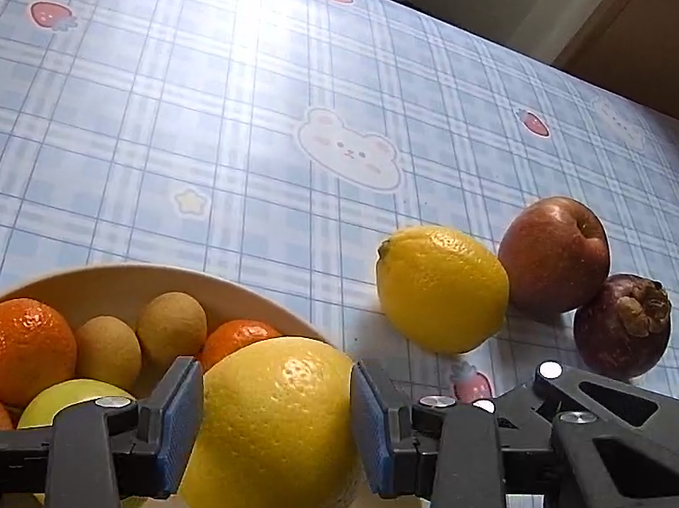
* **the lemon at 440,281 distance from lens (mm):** 270
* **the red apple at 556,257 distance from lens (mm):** 306
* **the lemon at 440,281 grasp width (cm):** 6
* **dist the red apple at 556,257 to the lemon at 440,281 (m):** 0.08
